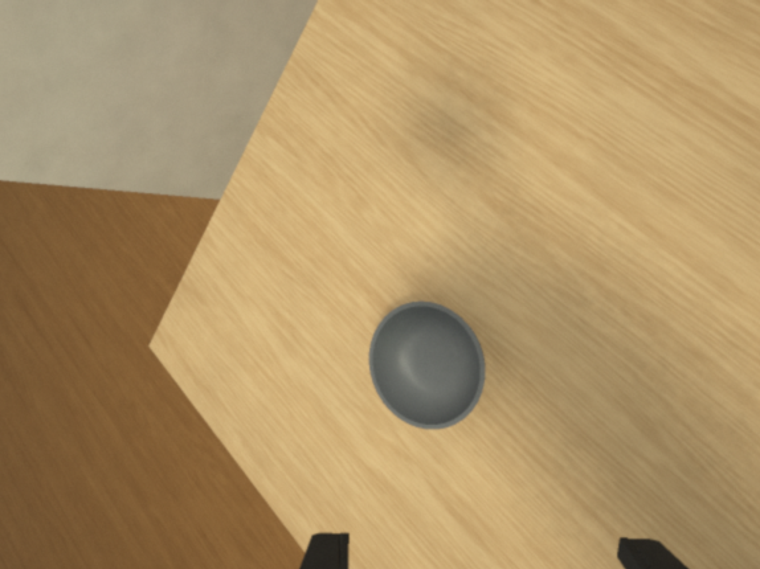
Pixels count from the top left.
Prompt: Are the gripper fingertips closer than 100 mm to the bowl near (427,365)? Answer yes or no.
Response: no

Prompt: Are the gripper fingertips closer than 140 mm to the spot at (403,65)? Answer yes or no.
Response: no

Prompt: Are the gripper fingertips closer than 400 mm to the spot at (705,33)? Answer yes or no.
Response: yes

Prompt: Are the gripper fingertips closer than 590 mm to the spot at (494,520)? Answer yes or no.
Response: yes

